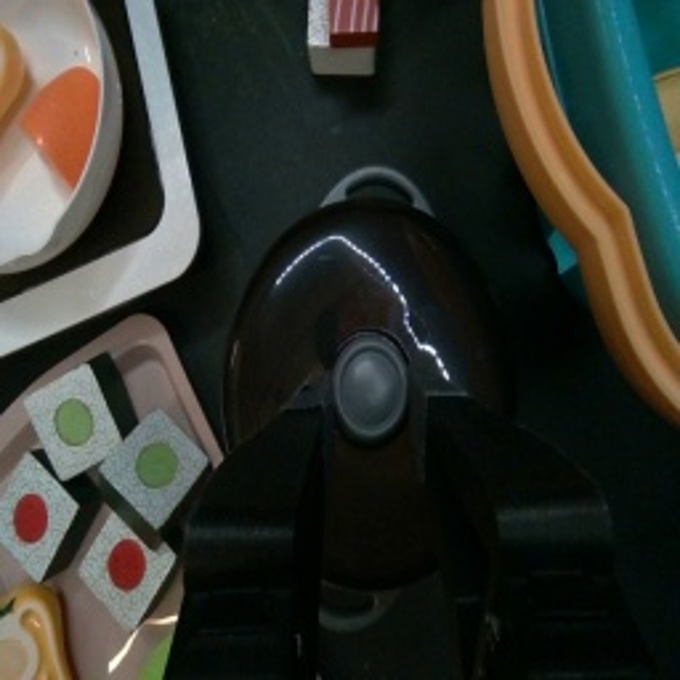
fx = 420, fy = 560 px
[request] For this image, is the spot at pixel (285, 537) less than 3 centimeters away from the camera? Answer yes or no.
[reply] no
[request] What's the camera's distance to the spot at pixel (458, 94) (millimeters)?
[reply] Depth: 236 millimeters.
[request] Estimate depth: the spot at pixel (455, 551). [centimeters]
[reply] 10.7 centimeters.
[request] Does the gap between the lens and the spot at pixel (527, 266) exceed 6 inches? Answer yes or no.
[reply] yes
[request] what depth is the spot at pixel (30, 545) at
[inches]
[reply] I'd say 8.2 inches.
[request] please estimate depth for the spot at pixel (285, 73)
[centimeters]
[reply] Roughly 24.2 centimeters.
